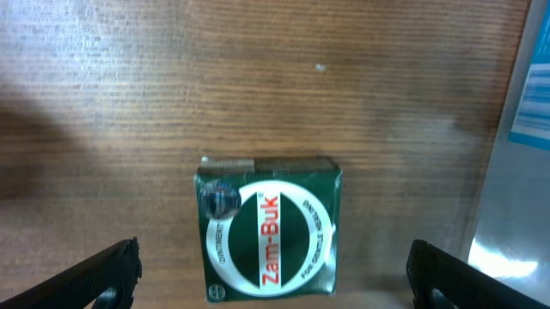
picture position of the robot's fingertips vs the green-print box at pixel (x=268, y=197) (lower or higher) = Lower.
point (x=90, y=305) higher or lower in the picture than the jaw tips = Lower.
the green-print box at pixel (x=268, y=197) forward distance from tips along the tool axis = 1 in.
